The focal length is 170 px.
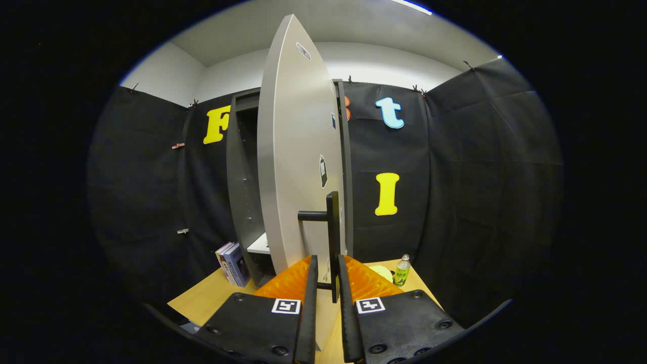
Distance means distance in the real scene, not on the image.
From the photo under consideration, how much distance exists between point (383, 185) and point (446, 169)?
17.47 inches

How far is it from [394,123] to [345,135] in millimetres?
703

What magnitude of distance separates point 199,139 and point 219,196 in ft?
1.545

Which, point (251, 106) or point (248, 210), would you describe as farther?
point (248, 210)

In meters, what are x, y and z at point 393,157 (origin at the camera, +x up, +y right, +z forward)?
(0.222, 0.406, 0.960)

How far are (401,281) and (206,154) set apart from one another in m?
1.322

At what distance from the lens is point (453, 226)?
30.71 inches

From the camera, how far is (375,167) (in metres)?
0.961

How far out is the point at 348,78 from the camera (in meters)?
0.890

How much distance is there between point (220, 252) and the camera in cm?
56.0

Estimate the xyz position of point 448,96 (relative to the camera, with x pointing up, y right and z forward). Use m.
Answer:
(0.676, 0.765, 0.677)

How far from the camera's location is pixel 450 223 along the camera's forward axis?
2.634ft

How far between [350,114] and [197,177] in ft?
3.465

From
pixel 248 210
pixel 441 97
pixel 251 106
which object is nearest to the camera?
pixel 251 106

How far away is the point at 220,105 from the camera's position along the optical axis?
794 millimetres

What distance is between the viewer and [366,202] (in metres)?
0.986

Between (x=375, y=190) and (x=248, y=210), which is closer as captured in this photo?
(x=248, y=210)

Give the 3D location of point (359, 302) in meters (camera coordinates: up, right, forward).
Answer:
(-0.067, 0.016, 0.065)

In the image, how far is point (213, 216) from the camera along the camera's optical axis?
2.777 ft

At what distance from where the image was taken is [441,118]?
81.0 cm

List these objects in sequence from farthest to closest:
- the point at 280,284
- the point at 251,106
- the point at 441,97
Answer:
the point at 441,97 > the point at 251,106 > the point at 280,284

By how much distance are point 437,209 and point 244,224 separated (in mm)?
1099

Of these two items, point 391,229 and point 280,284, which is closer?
point 280,284
